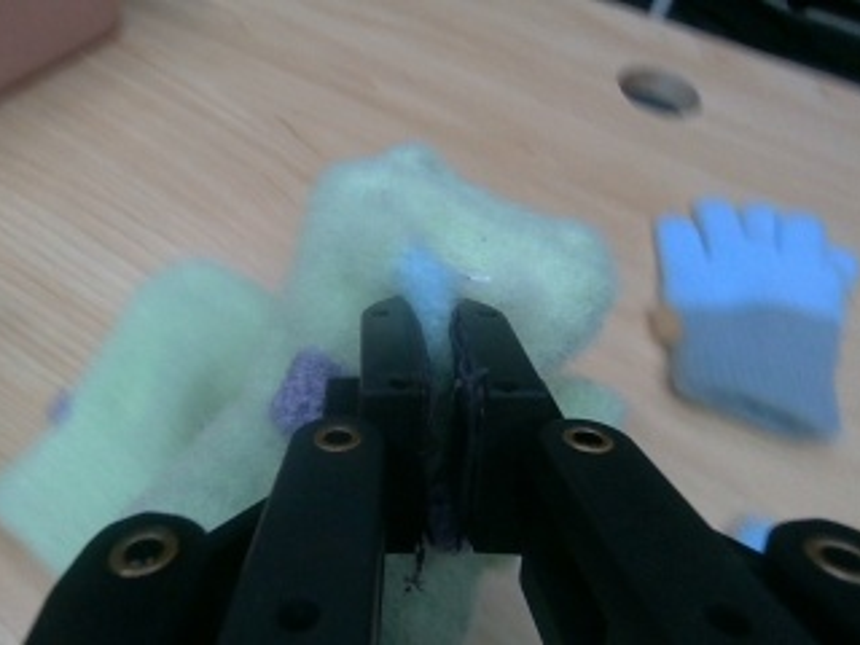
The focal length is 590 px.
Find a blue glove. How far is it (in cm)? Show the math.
Location: (761, 278)
Opposite edges: (671, 306), (839, 327)
Size in pixels = sqrt((839 - 671)^2 + (327 - 306)^2) = 169 px
Physical size ≈ 6.8 cm
Depth = focal length * physical size / size in pixels = 590 * 6.8 / 169 = 23.7 cm
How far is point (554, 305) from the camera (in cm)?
8.9
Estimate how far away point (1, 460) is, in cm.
19.7
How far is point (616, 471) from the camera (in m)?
0.07
